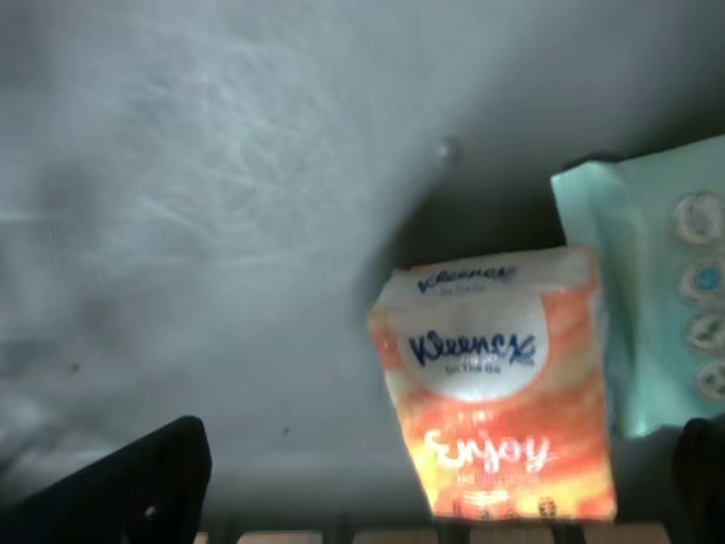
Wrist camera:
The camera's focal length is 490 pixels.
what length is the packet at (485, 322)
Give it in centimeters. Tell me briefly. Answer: About 7.1 cm.
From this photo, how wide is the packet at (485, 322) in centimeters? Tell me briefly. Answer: Maybe 5.1 cm.
